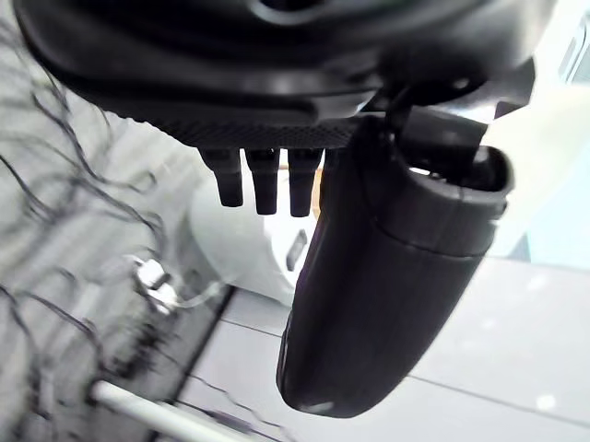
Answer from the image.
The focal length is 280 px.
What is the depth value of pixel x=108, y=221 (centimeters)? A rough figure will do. 76cm
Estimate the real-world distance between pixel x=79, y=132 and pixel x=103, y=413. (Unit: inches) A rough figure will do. 32in
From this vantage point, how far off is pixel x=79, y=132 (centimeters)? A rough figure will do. 66cm
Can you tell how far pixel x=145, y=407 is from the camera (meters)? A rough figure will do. 0.72m
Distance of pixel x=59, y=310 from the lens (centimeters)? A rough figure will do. 69cm
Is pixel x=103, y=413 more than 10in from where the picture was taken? yes
